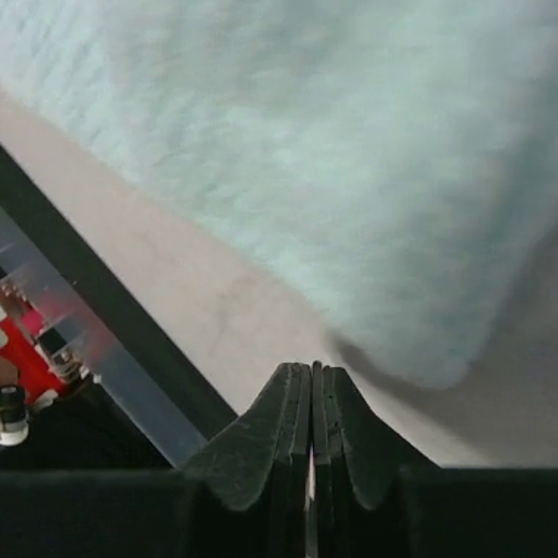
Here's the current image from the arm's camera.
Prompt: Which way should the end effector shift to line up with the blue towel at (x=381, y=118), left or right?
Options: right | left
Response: right

